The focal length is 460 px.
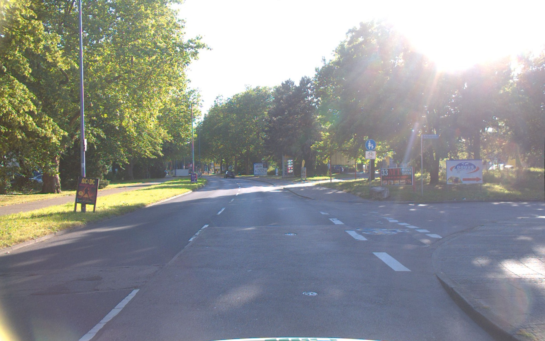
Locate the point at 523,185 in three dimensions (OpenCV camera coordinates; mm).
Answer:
(14528, 1012, 27041)

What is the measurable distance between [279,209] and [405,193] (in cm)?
866

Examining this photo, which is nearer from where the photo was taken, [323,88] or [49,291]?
[49,291]

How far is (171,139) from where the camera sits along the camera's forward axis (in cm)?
7228

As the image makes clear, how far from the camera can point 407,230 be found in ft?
37.8

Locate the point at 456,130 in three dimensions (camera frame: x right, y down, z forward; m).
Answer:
(10.81, -2.15, 27.62)

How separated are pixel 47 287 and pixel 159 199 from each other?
1896cm

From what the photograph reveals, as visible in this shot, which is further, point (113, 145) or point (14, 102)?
point (113, 145)

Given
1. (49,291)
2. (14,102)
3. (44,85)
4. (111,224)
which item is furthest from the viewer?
(44,85)

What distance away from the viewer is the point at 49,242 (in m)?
11.0

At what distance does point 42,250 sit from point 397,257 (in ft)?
24.1

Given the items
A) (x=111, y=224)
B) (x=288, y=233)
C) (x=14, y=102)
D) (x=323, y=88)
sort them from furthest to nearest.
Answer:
(x=323, y=88)
(x=14, y=102)
(x=111, y=224)
(x=288, y=233)

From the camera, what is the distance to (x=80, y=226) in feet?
44.2

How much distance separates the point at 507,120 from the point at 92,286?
2859 centimetres

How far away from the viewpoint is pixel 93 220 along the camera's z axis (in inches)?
579

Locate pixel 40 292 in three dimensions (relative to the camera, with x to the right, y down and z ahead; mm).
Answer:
(-3098, 1556, 6010)

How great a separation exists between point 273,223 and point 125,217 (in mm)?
6401

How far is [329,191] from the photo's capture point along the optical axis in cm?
2951

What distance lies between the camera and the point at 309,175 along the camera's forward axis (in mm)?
65707

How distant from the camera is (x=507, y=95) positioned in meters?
27.6

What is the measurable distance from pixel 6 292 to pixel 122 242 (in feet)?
14.2

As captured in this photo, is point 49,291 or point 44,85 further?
point 44,85

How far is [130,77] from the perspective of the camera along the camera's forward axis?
112ft
